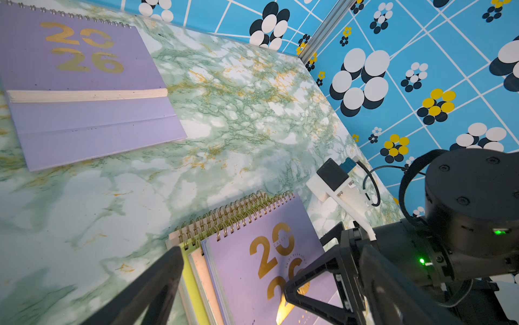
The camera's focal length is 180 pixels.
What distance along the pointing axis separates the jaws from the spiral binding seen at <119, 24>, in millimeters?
291 mm or so.
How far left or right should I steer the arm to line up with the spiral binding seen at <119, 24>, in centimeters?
Maybe 24.4 cm left.
